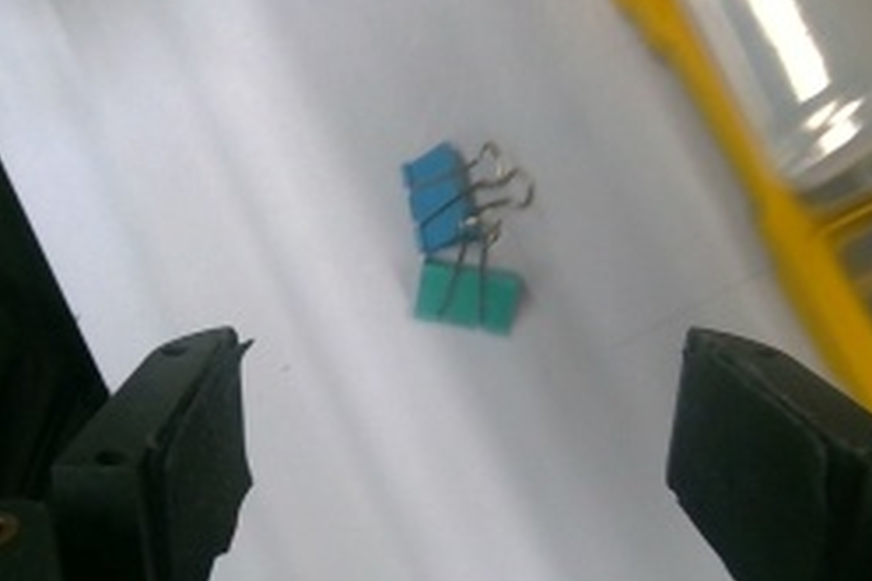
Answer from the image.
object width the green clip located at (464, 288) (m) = 0.025
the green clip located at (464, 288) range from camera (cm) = 33.3
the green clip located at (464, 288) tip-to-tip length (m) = 0.041
